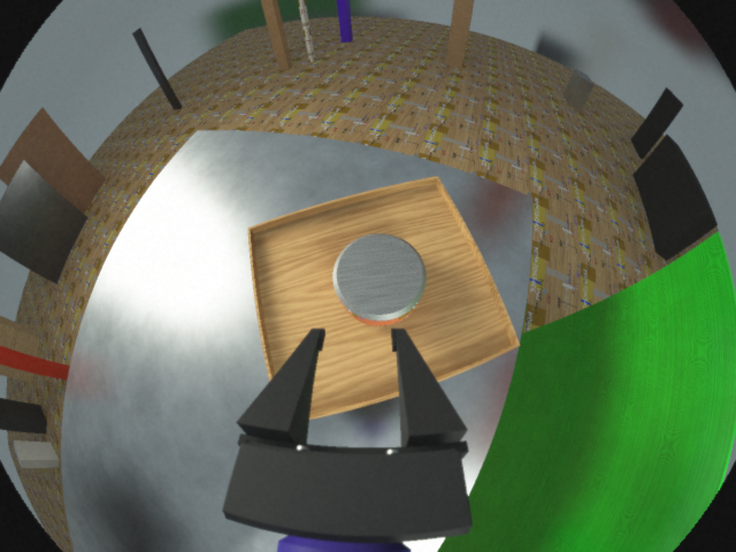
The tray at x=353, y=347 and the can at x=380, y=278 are 0.071 m apart.
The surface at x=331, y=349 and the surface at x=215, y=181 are 0.317 m apart.
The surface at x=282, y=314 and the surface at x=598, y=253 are 1.479 m apart.
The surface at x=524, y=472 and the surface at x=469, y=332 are 0.590 m apart.
